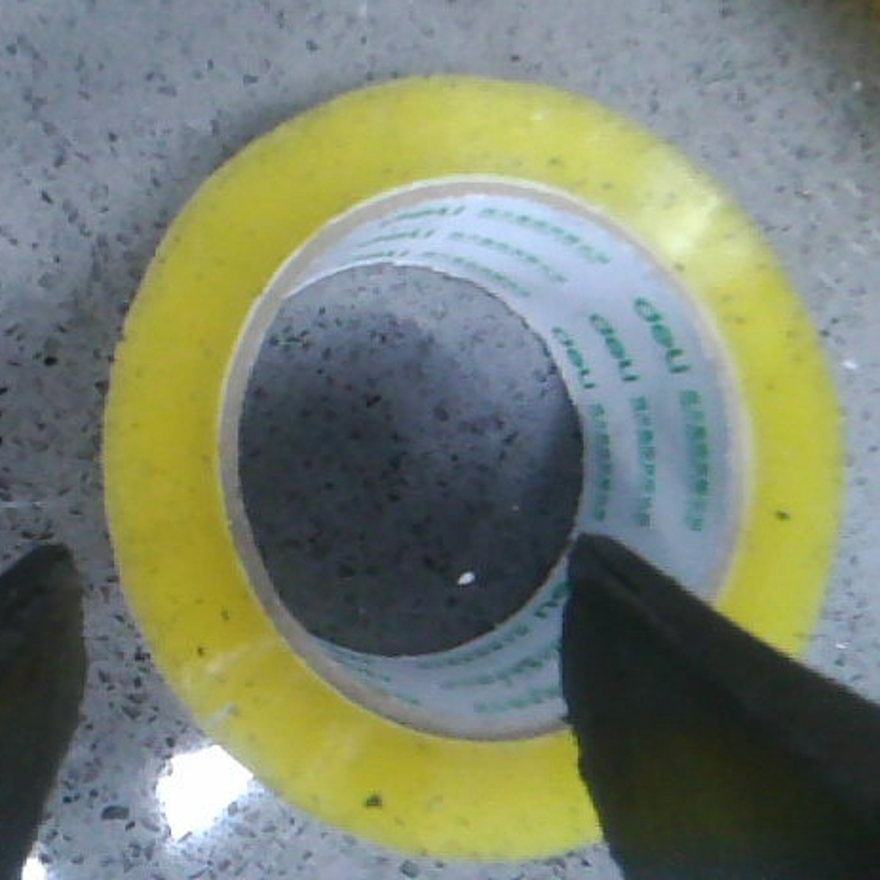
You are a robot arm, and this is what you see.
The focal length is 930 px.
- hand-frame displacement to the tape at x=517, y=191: 3.0 cm right, 5.0 cm up, 4.4 cm forward
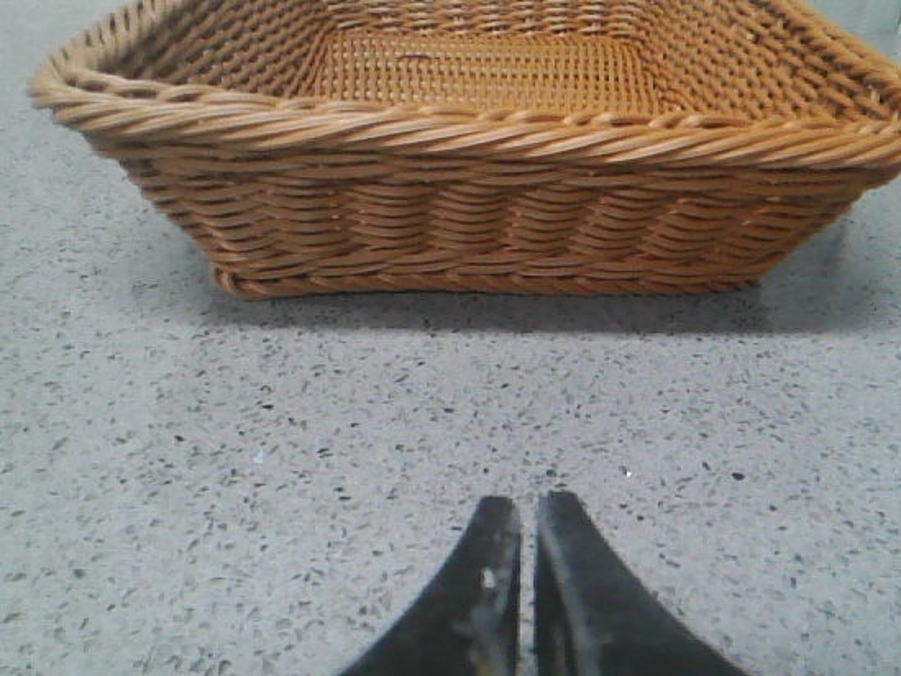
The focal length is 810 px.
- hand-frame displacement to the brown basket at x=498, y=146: 0.5 cm left, 5.2 cm up, 9.7 cm forward
